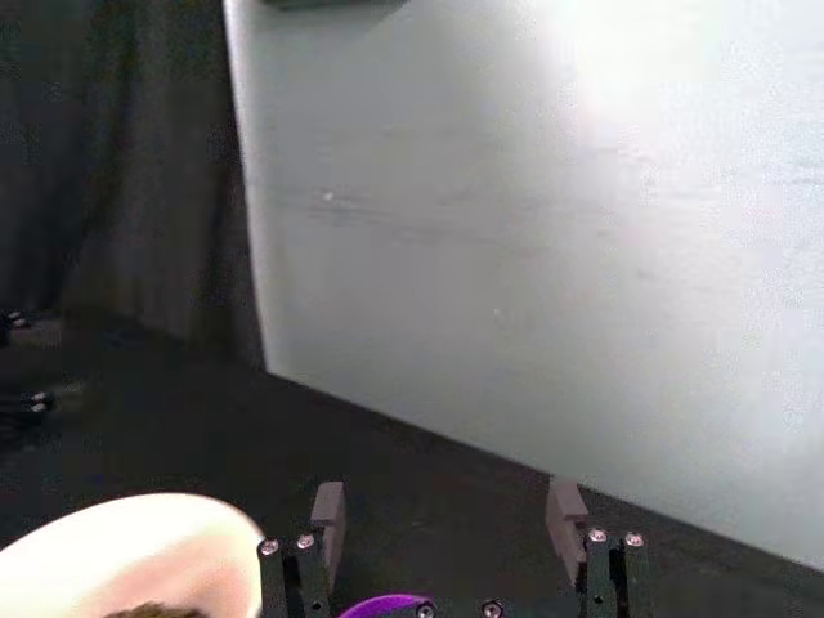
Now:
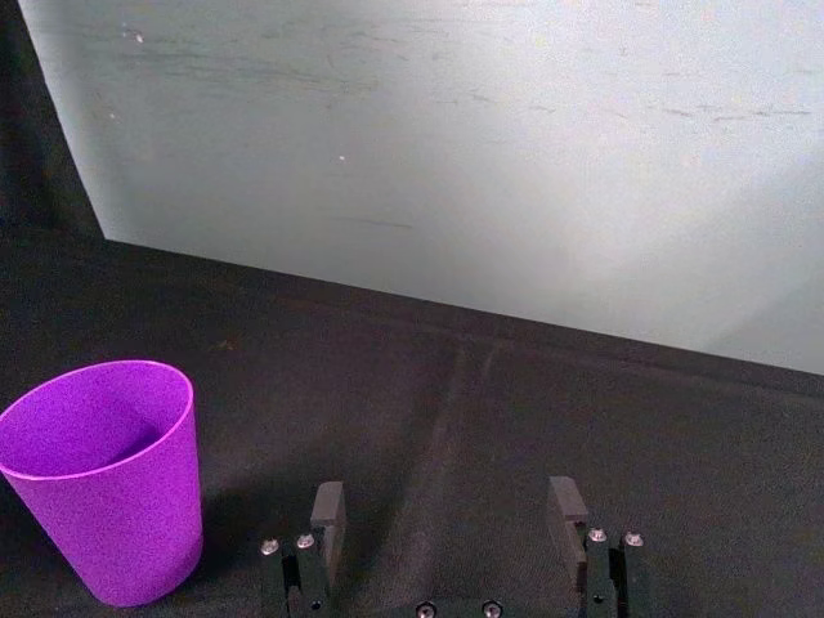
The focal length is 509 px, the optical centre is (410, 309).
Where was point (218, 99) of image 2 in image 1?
[388, 249]
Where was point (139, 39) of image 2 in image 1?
[329, 196]
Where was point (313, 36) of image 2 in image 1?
[485, 206]
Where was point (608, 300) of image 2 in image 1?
[776, 488]
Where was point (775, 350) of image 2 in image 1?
out of view
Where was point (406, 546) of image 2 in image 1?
out of view
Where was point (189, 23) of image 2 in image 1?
[375, 187]
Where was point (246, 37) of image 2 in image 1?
[423, 202]
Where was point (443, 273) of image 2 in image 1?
[587, 432]
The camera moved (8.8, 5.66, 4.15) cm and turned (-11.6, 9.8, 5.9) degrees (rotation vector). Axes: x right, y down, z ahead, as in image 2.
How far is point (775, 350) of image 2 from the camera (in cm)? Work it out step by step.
Same point in image 1: out of view, so can't triangulate
Depth by eye: about 65.0 cm
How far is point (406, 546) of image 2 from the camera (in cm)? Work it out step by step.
Same point in image 1: out of view, so can't triangulate
Depth by eye: about 24.1 cm
